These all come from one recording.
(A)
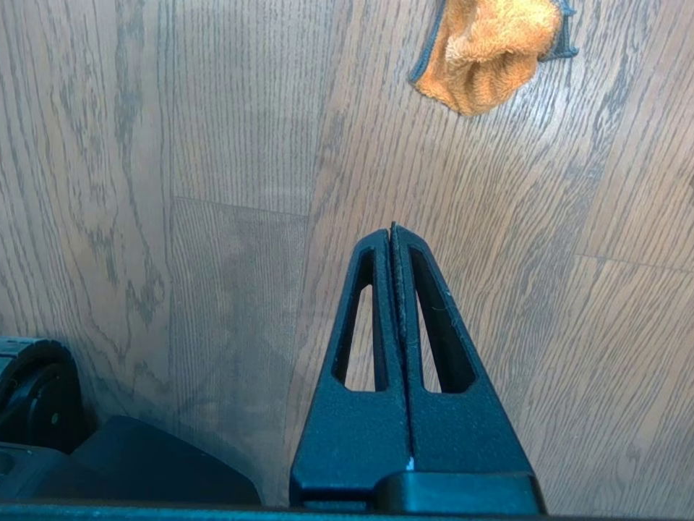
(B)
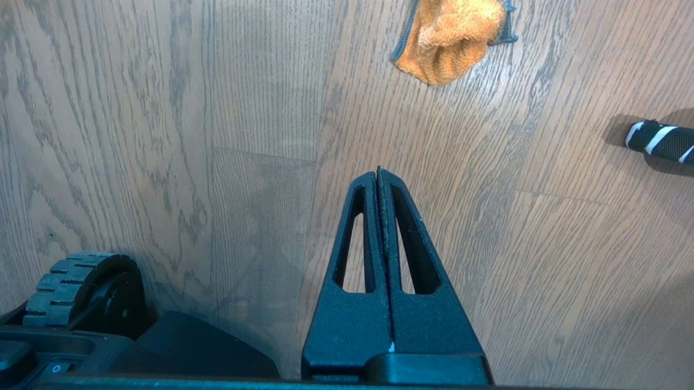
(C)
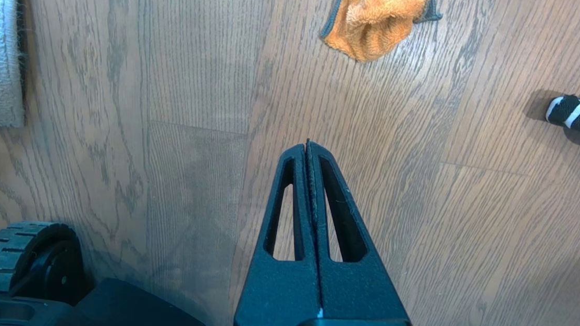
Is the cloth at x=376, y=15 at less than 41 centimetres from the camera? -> Yes
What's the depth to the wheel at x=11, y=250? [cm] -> 37.5
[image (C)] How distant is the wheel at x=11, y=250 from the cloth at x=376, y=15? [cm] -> 47.2
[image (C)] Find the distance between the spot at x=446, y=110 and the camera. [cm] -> 41.9
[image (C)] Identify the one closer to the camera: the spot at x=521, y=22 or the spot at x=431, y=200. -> spot at x=521, y=22
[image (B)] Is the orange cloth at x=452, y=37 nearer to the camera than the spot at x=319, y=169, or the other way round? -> orange cloth at x=452, y=37
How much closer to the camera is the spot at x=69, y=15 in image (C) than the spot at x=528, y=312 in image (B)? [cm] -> 11.6
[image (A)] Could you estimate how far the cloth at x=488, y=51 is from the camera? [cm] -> 29.7
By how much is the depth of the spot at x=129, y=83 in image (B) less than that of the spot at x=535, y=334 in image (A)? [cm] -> 6.3
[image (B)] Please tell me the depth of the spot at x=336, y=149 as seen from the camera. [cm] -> 42.6
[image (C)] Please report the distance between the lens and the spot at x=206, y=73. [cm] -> 40.3
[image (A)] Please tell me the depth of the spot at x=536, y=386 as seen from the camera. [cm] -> 48.9
